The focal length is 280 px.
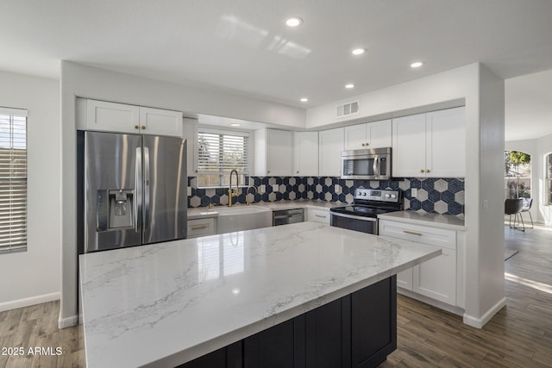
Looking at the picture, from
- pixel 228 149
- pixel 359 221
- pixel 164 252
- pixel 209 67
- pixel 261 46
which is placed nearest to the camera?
pixel 164 252

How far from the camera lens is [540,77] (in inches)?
126

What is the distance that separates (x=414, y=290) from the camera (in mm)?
3088

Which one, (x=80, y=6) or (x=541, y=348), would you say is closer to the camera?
(x=80, y=6)

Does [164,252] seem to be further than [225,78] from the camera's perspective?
No

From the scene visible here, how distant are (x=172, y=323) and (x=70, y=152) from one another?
241 centimetres

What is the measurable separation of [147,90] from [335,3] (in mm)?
2108

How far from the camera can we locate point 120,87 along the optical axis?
9.12 ft

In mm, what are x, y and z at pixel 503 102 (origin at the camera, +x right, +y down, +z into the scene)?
(2372, -846, 2932)

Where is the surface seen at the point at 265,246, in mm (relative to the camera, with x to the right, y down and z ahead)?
(-71, 408, 1847)

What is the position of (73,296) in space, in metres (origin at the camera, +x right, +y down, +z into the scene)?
(-1.90, 1.06, 2.64)

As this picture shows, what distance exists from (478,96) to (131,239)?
353cm

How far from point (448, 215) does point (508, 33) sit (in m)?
2.02

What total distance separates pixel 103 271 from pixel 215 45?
5.84 ft

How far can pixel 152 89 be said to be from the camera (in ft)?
9.70

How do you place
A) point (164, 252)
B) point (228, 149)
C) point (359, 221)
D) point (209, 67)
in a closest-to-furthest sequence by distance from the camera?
point (164, 252) → point (209, 67) → point (359, 221) → point (228, 149)

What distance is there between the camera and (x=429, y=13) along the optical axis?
1771 millimetres

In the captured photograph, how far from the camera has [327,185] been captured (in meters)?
4.93

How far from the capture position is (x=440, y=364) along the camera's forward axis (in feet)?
6.82

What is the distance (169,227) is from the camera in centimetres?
300

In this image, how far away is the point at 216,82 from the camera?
3.07 metres

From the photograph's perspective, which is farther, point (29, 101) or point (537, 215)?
point (537, 215)

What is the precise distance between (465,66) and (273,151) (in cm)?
259
